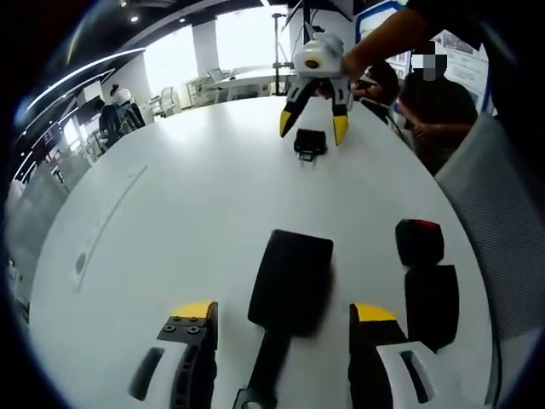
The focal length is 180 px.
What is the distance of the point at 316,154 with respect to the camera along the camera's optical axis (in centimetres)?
26.1

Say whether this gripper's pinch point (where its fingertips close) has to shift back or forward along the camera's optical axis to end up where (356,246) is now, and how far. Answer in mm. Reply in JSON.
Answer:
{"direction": "forward", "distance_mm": 44}

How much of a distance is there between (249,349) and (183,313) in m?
0.060

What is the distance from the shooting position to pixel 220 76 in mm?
1700

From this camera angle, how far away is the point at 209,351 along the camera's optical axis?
67mm

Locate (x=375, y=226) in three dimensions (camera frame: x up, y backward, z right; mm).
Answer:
(-9, -173, 99)

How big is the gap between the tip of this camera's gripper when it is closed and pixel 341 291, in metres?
0.050

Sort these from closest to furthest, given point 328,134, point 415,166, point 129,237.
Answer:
1. point 129,237
2. point 415,166
3. point 328,134

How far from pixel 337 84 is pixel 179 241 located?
327 millimetres

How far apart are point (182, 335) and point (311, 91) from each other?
14.06 inches

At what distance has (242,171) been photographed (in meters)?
0.243

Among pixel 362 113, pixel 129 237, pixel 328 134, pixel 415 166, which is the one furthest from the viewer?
pixel 362 113

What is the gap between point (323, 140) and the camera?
25.5 cm

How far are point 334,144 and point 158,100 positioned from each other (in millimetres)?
4050

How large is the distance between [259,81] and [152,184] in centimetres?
171.3

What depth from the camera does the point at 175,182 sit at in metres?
0.243

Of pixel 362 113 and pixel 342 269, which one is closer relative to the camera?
pixel 342 269

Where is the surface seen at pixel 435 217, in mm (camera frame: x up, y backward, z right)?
(0, -174, 203)

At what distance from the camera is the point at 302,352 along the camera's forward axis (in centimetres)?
10.5

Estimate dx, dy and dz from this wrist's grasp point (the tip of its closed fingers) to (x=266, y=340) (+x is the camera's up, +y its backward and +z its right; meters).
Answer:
(-0.027, 0.011, -0.013)

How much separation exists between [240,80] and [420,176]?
184.3cm

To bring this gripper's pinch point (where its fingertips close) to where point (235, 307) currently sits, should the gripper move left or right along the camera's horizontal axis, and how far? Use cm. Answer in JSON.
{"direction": "left", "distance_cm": 4.0}

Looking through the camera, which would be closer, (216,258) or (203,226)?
(216,258)

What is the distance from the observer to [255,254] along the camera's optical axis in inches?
6.34

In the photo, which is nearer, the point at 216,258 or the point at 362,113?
the point at 216,258

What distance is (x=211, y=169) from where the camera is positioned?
10.08 inches

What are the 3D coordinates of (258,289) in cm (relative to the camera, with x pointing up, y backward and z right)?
(-4.8, -11.3, -1.5)
